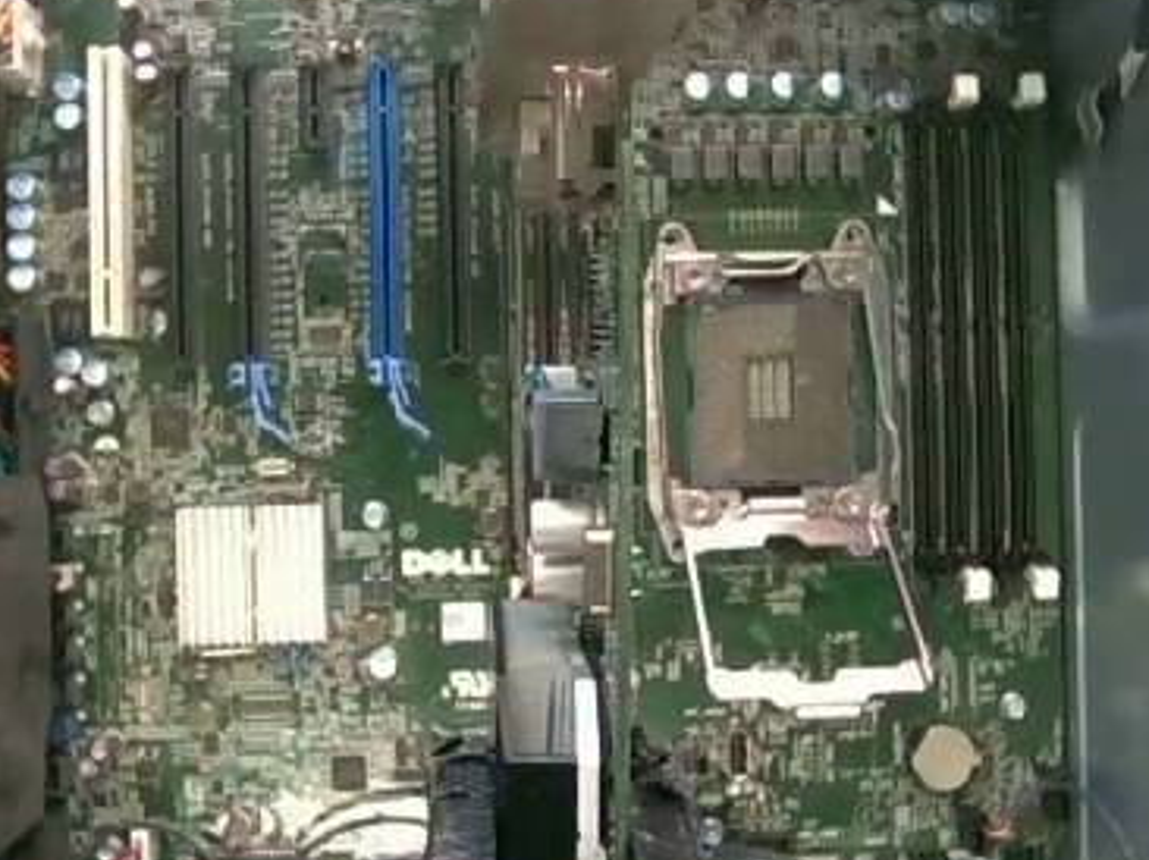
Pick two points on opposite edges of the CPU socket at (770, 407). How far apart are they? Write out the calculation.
Real size ≈ 8.7 cm
Opposite edges: (768, 254), (773, 539)
Apparent size = √((773 − 768)² + (539 − 254)²) = 285 px
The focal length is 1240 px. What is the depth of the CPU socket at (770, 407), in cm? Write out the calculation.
Depth = focal length × real size / apparent size = 1240 × 8.7 / 285 = 37.9 cm
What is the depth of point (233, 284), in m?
0.37
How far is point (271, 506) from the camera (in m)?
0.37
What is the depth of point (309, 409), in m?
0.38
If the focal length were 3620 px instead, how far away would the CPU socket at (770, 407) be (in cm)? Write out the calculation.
Depth = focal length × real size / apparent size = 3620 × 8.7 / 285 = 110.5 cm
